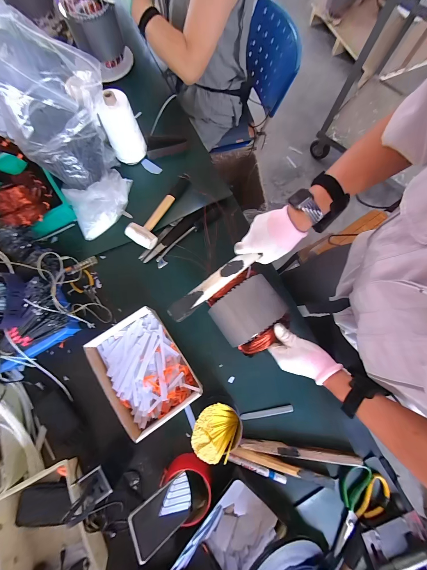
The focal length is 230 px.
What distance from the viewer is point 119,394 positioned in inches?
20.51

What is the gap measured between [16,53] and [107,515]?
104.2 centimetres

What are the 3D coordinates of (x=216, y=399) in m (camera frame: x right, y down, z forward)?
(0.007, 0.285, 0.568)

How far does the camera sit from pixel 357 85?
5.780 feet

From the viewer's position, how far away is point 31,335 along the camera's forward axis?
51.4 centimetres

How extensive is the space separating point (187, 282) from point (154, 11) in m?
0.755

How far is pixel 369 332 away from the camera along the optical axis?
1.153 feet

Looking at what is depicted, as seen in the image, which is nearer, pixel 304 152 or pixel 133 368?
pixel 133 368

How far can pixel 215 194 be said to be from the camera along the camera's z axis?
0.675 metres

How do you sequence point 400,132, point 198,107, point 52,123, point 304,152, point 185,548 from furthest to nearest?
point 304,152, point 198,107, point 52,123, point 185,548, point 400,132

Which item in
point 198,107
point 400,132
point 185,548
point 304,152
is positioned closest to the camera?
point 400,132

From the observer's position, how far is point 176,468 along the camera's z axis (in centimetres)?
49.5

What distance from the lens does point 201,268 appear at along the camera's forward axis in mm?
630

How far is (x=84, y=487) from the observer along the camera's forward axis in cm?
40.8

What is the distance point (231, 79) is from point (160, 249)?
2.633ft

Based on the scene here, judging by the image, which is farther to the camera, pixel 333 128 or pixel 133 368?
pixel 333 128

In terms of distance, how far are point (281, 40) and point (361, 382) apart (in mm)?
1389

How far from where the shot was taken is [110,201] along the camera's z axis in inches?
25.34

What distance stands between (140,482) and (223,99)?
134.3 centimetres

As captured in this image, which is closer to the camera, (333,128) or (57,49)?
(57,49)

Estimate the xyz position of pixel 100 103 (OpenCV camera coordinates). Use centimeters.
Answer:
(-27.4, -43.8, 55.0)

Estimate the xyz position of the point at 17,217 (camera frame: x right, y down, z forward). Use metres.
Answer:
(-0.463, -0.160, 0.536)

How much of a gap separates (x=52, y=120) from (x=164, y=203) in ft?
0.973
